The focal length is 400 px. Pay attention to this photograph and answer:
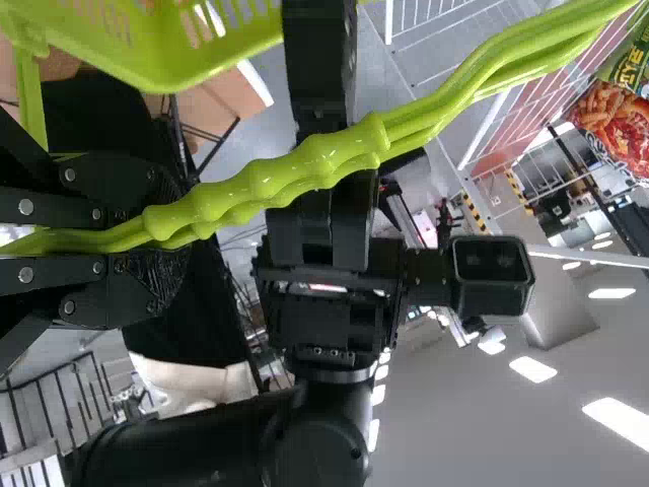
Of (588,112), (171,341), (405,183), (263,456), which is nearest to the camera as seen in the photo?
(263,456)

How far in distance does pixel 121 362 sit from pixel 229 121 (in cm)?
506.7

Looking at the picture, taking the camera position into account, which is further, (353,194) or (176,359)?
(176,359)

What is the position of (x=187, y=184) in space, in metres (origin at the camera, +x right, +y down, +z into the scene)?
(-0.418, -0.170, 1.216)

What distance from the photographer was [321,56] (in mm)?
164

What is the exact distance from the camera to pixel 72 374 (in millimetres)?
5434

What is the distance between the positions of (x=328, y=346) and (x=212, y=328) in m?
0.88

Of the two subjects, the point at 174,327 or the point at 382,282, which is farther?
the point at 174,327

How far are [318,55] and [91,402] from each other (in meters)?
6.65

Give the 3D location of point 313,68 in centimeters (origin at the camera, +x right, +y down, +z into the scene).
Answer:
(-0.4, -7.3, 16.9)

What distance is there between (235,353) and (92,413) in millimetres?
5683

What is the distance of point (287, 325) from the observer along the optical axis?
0.967 feet

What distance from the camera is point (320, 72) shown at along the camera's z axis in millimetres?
169

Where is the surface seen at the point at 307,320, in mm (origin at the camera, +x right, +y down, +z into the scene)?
(-12, 59, 293)

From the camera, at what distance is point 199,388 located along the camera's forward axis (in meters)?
1.06

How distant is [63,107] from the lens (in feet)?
3.57

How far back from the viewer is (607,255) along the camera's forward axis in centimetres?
61.7

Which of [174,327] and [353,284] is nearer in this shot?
[353,284]

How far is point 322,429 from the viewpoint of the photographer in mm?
286

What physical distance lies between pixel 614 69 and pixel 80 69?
1.24 metres

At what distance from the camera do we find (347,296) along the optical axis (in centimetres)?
29.1

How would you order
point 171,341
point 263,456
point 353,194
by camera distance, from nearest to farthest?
point 353,194 < point 263,456 < point 171,341

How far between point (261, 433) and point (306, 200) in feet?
0.63
